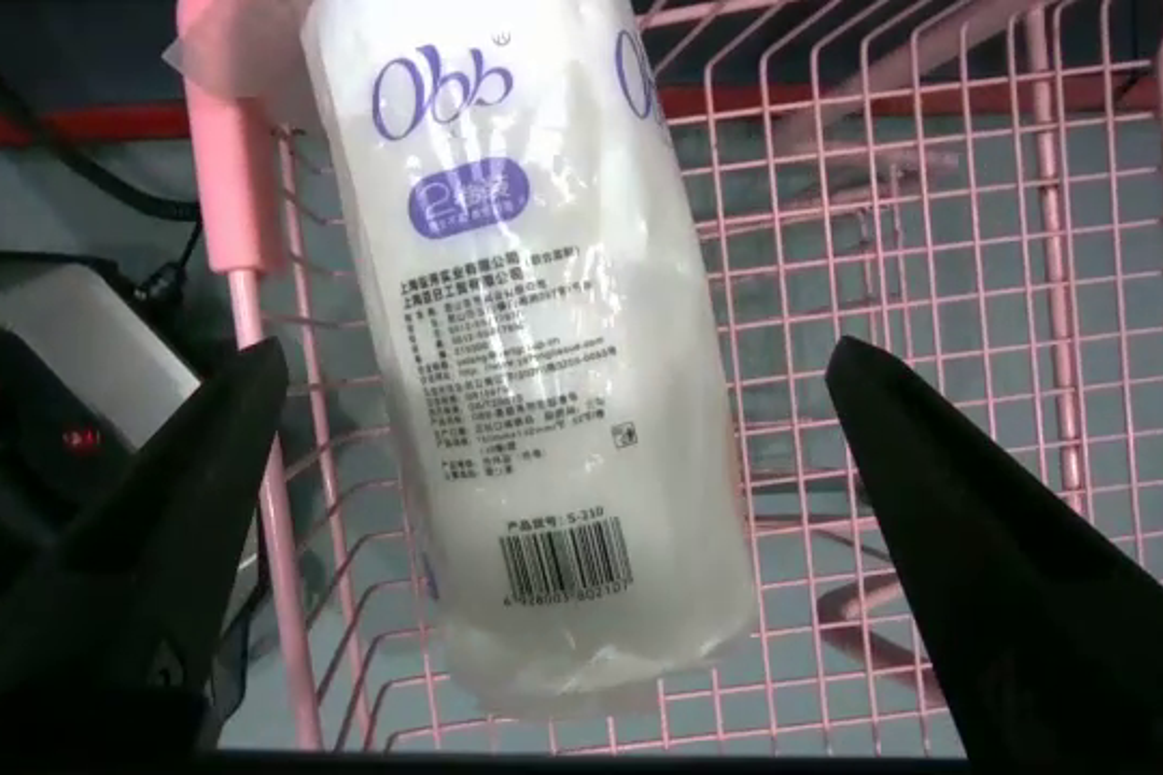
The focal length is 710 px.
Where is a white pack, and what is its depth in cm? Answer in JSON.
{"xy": [533, 276], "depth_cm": 15.2}
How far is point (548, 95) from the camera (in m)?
0.149
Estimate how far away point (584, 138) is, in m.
0.151
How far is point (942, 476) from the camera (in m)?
0.095
